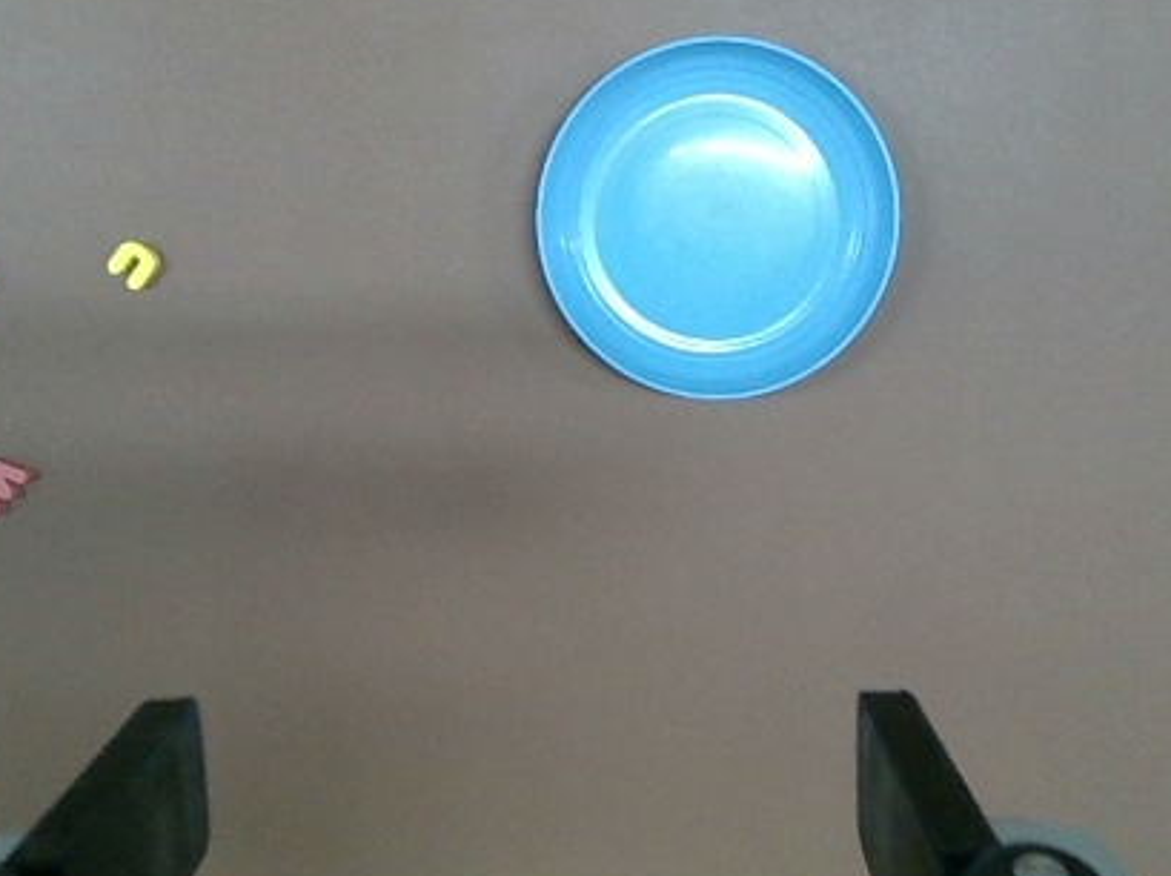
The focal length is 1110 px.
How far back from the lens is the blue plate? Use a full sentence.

In this image, the depth of the blue plate is roughly 61.8 cm.

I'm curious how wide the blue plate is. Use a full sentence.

The width across the blue plate works out to 19.6 cm.

